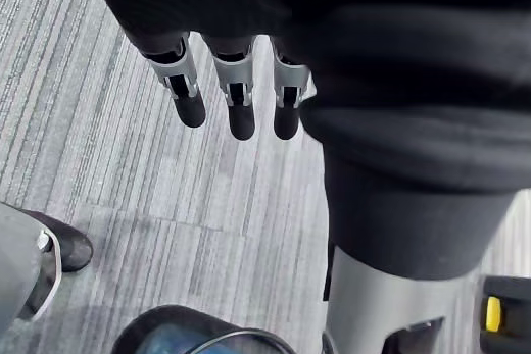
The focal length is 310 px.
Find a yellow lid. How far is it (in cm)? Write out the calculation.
Pixel: (492, 319)
Edge pixels: (493, 297), (493, 332)
Size in the image = 332 − 297 = 35 px
Actual size ≈ 12.8 cm
Distance from the camera = focal length × actual size ÷ size in the image = 310 × 12.8 ÷ 35 = 113.4 cm
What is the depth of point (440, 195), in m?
0.059
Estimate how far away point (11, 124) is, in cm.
41.5
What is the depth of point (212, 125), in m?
0.563
